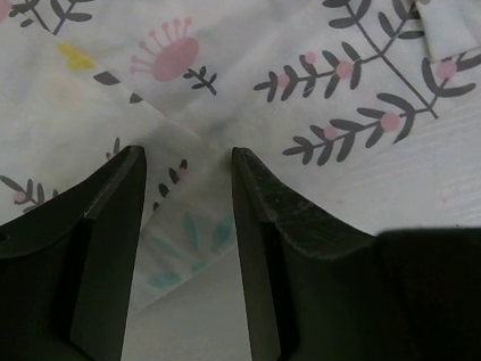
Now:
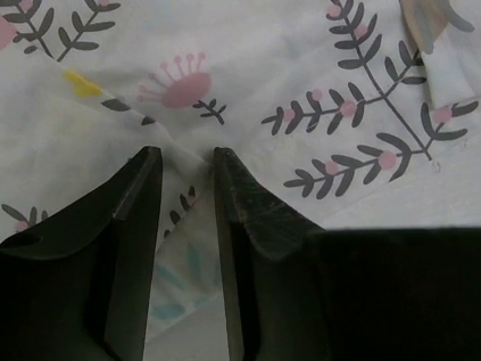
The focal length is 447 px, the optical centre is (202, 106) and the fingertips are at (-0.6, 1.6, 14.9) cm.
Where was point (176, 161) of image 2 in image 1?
[166, 136]
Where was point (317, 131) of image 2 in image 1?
[314, 96]
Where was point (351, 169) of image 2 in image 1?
[352, 133]
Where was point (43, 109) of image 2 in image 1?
[39, 83]
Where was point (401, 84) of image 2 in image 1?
[399, 40]
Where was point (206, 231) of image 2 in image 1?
[201, 200]
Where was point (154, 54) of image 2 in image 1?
[142, 21]
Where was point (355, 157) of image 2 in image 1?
[355, 121]
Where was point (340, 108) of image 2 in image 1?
[336, 70]
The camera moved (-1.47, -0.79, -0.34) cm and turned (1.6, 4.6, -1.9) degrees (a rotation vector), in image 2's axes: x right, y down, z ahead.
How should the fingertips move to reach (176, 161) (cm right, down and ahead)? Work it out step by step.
In image 1: (166, 136)
Lens distortion: small
Corrected for the turn = (166, 136) rotated by (-1.6, -4.6, 1.9) degrees = (128, 147)
Shift in x = 128 - 176 = -48 px
Pixels from centre = 128 - 202 = -74 px
Depth = (focal length * move right - pixels from centre * move ahead) / shift = (447 * (-1.47) - (-74) * (-0.34)) / (-48) = (-657.09 - 25.16) / (-48) = -682.25 / (-48) = 14.2 cm
Right of the camera = (x - centre x) * depth / focal length = (176 - 202) * 14.2 / 447 = -0.8 cm
Down from the camera = (y - centre y) * depth / focal length = (161 - 106) * 14.2 / 447 = 1.7 cm
From the fingertips = (right, down, depth) - fingertips = (-0.8, 1.7, 14.2) - (-0.6, 1.6, 14.9) = (-0.2, 0.1, -0.7) cm
Would closing now pinch that exact spot? yes
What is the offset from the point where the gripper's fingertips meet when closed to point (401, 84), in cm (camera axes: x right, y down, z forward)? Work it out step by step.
In image 1: (399, 40)
Lens distortion: small
Corrected for the turn = (399, 40) rotated by (-1.6, -4.6, 1.9) degrees = (359, 60)
Shift in x = 359 - 401 = -42 px
Pixels from centre = 359 - 202 = 157 px
Depth = (focal length * move right - pixels from centre * move ahead) / shift = (447 * (-1.47) - 157 * (-0.34)) / (-42) = (-657.09 - (-53.38)) / (-42) = -603.71 / (-42) = 14.4 cm
Right of the camera = (x - centre x) * depth / focal length = (401 - 202) * 14.4 / 447 = 6.4 cm
Down from the camera = (y - centre y) * depth / focal length = (84 - 106) * 14.4 / 447 = -0.7 cm
From the fingertips = (right, down, depth) - fingertips = (6.4, -0.7, 14.4) - (-0.6, 1.6, 14.9) = (7.0, -2.3, -0.5) cm
Would closing now pinch that exact spot? no
